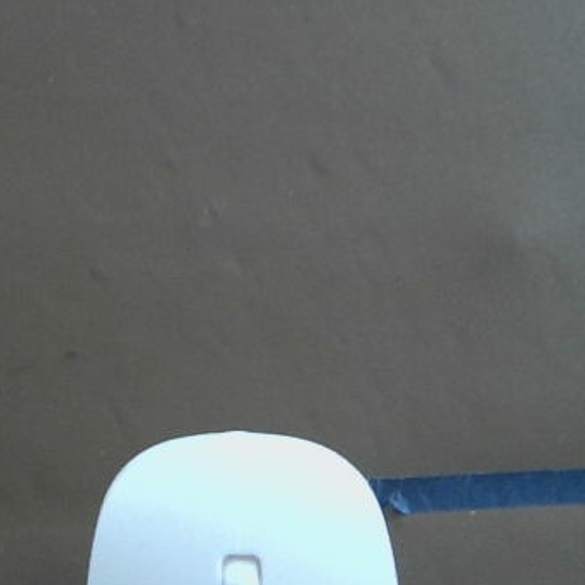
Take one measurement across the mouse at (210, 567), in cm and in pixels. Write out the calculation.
Physical size ≈ 5.3 cm
Endpoints: (89, 567), (395, 567)
Size in pixels = 395 - 89 = 306 px
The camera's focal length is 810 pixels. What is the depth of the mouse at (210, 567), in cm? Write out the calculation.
Distance from the camera = focal length × physical size / size in pixels = 810 × 5.3 / 306 = 14.0 cm
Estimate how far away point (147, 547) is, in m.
0.14
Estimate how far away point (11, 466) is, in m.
0.22
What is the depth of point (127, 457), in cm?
21.8
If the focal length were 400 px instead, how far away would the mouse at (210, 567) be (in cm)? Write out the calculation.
Distance from the camera = focal length × physical size / size in pixels = 400 × 5.3 / 306 = 6.9 cm
